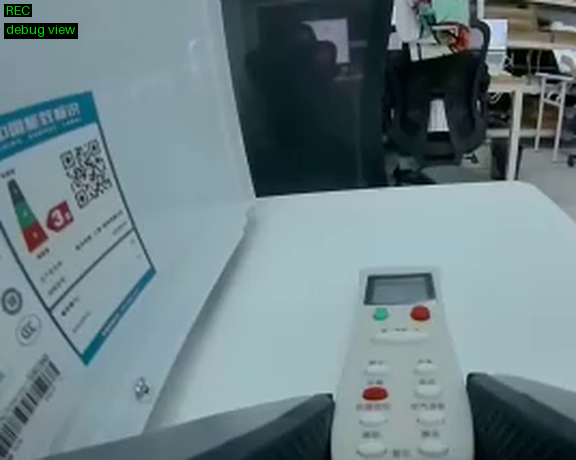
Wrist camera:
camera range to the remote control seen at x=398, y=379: 4in
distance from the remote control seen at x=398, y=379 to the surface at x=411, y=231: 6in
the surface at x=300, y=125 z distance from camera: 23in
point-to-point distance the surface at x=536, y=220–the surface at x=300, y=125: 19in
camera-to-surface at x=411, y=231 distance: 9in
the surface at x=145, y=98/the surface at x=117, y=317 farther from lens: The surface at x=145, y=98
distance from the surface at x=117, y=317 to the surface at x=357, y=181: 21in
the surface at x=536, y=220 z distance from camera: 8in
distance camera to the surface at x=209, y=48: 7in
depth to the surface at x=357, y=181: 24in
